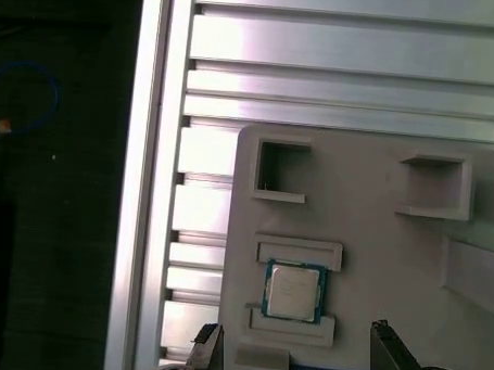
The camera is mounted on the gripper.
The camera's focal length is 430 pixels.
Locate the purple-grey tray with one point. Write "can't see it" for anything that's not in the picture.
(392,263)
